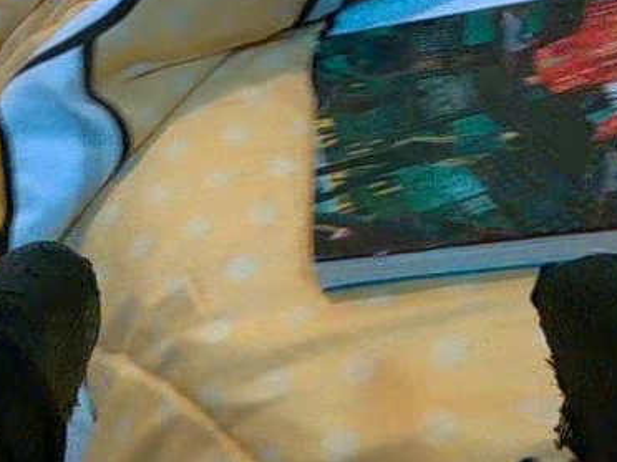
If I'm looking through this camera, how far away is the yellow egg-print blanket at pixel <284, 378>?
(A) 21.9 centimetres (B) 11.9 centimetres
(A)
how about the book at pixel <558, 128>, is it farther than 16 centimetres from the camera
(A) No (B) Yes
(B)
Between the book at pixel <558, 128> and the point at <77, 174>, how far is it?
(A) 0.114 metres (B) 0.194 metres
(B)
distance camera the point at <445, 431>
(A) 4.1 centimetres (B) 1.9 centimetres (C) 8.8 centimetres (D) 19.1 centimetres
(D)
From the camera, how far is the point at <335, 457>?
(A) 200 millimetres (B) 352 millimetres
(A)
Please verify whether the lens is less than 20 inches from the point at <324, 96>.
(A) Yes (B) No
(A)
